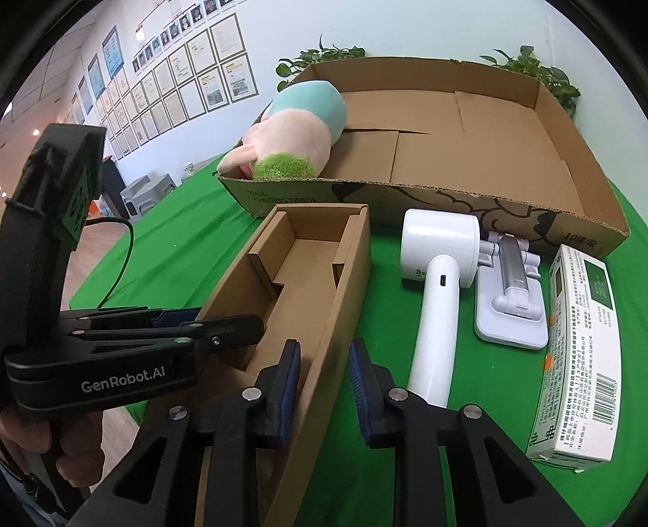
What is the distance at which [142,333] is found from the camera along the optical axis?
0.300 ft

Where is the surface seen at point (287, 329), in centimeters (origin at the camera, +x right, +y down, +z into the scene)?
(-2.3, 3.3, 15.7)

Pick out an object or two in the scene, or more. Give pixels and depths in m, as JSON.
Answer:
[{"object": "narrow cardboard box", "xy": [307, 292], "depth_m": 0.172}]

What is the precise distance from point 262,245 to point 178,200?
0.315 metres

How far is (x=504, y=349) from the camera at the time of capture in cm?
13.0

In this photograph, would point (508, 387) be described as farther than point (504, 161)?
No

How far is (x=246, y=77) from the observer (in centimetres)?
121.6

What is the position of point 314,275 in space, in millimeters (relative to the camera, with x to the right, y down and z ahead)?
(-6, -2, 180)

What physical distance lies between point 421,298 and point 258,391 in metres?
0.136

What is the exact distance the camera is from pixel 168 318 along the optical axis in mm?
127

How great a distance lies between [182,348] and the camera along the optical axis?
9.5 cm

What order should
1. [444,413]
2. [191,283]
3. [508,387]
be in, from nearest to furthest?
[444,413] < [508,387] < [191,283]

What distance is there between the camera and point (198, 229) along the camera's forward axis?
0.275m

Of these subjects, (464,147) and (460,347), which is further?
(464,147)

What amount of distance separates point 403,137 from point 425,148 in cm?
4.0

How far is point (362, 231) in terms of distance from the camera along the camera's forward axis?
6.18 inches

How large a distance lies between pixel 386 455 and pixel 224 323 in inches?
4.74

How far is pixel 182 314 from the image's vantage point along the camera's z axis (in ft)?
0.440
